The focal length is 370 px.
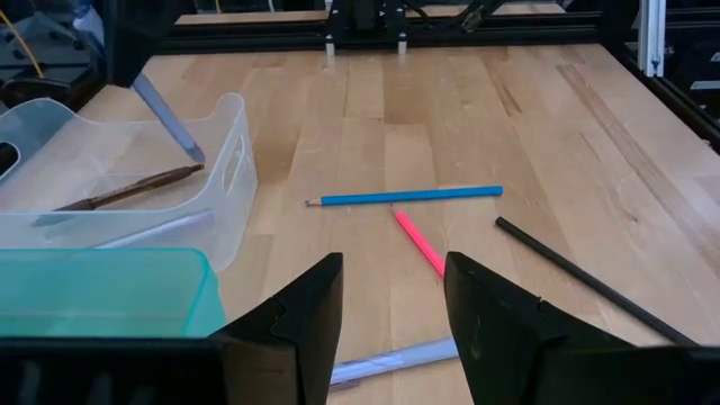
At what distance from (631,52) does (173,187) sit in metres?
0.602

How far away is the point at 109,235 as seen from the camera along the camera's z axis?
21.9 centimetres

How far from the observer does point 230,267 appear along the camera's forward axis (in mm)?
277

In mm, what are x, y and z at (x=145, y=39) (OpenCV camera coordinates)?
(-134, -102, 222)

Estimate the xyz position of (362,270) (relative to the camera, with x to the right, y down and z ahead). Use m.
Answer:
(0.000, 0.048, 0.270)

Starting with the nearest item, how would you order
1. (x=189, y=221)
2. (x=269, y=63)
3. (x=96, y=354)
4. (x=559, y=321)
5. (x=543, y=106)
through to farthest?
(x=96, y=354), (x=559, y=321), (x=189, y=221), (x=543, y=106), (x=269, y=63)

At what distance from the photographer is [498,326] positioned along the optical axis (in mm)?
72

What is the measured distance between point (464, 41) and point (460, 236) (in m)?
0.369

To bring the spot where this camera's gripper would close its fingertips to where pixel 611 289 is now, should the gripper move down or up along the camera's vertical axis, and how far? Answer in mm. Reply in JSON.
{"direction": "down", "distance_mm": 38}

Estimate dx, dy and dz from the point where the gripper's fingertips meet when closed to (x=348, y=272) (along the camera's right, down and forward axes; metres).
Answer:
(-0.021, 0.030, 0.160)

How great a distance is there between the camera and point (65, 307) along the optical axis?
0.245 metres

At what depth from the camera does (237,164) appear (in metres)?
0.276

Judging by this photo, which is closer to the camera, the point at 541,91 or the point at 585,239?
the point at 585,239

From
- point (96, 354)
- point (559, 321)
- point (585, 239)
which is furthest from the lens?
point (585, 239)

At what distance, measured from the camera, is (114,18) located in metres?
0.206

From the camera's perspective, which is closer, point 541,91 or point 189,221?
point 189,221

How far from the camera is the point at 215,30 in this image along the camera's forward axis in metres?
0.572

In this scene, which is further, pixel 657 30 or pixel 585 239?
pixel 657 30

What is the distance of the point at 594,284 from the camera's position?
0.828ft

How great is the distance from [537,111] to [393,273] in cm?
27.7

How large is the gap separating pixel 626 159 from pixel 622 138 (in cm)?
3.6

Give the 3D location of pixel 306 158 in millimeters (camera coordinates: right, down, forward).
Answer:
(-57, -48, 366)

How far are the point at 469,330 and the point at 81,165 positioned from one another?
0.409 meters

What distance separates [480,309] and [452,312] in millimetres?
18

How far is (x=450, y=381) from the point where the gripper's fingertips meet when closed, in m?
0.139

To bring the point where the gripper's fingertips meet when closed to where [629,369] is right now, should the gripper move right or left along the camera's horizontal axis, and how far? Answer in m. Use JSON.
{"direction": "right", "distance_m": 0.021}

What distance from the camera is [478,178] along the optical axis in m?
0.338
